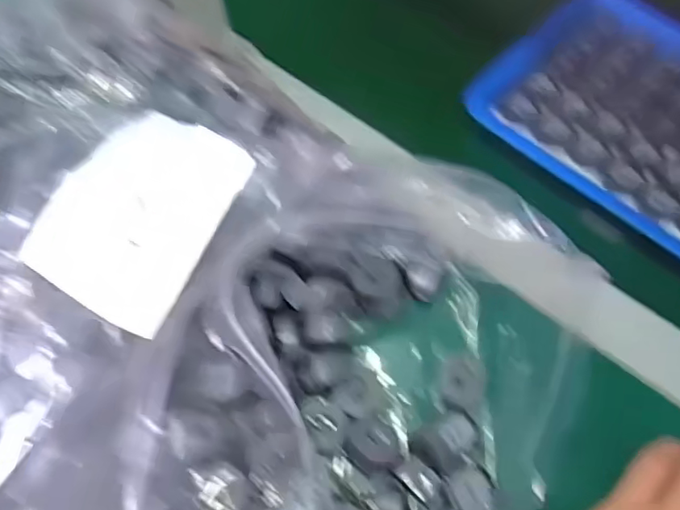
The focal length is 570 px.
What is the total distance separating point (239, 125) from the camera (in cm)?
31.6

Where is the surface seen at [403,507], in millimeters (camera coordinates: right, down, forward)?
(31, 123, 271)

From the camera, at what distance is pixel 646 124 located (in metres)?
0.385

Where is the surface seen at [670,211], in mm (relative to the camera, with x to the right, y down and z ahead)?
(218, -29, 357)

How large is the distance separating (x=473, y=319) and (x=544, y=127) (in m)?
0.160

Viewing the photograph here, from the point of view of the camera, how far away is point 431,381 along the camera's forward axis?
0.313m

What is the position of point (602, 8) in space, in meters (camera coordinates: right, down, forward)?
(0.201, -0.189, 0.426)

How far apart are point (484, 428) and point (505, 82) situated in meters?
0.251

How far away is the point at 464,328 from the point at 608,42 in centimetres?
25.7

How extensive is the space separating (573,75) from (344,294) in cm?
24.7

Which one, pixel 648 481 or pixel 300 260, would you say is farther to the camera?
pixel 300 260

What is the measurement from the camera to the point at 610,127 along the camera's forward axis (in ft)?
1.265

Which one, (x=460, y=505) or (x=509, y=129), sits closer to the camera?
(x=460, y=505)

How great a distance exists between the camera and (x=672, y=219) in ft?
1.167

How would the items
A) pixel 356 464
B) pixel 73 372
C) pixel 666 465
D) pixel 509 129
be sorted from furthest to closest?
pixel 509 129 → pixel 356 464 → pixel 73 372 → pixel 666 465

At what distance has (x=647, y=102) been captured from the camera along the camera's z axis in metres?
0.394

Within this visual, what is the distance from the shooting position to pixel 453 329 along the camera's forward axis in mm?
332

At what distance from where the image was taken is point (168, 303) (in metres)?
0.223

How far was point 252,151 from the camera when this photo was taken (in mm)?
317

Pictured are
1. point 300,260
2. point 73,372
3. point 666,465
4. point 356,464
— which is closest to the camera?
point 666,465

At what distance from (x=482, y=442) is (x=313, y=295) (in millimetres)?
120

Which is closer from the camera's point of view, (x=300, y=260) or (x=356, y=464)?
(x=356, y=464)

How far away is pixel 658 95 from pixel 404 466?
1.045 ft
